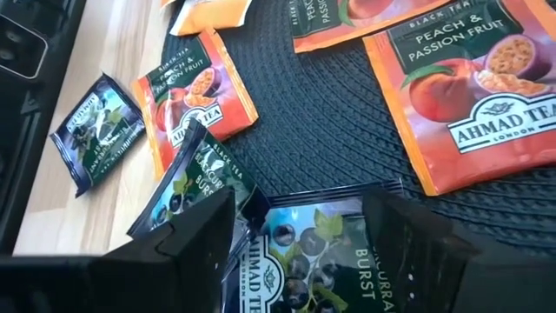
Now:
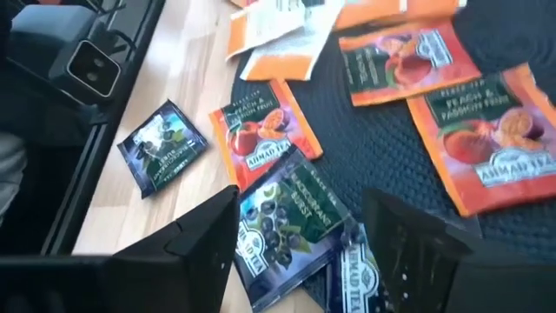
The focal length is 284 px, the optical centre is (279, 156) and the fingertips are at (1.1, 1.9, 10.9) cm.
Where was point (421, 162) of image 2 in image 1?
[383, 122]
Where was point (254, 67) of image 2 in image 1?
[187, 18]
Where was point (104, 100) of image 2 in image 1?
[31, 83]
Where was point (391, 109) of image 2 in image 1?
[346, 53]
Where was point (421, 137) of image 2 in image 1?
[381, 89]
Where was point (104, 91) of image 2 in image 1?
[28, 72]
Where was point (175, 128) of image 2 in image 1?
[111, 106]
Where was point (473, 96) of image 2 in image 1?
[452, 24]
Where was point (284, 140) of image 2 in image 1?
[213, 106]
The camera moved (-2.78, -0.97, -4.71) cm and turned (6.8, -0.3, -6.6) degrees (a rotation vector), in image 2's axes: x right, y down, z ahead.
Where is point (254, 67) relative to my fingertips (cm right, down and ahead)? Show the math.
Match in image 1: (187, 18)
Lens distortion: small
Without the rotation = (187, 18) rotated by (-6.8, 0.3, 6.6) degrees = (207, 49)
Parallax in x = 207 - 254 = -47 px
Pixels from centre = 207 - 279 = -72 px
Depth = (focal length × move right - pixels from centre × move ahead) / parallax = (284 × (-2.78) - (-72) × (-4.71)) / (-47) = (-789.52 - 339.12) / (-47) = -1128.64 / (-47) = 24.0 cm
Right of the camera = (x - centre x) × depth / focal length = (254 - 279) × 24.0 / 284 = -2.1 cm
Down from the camera = (y - centre y) × depth / focal length = (67 - 156) × 24.0 / 284 = -7.5 cm
Offset = (right, down, depth) - fingertips = (-2.1, -7.5, 24.0) - (1.1, 1.9, 10.9) = (-3.2, -9.4, 13.1) cm
Is that point where the fingertips would close? no
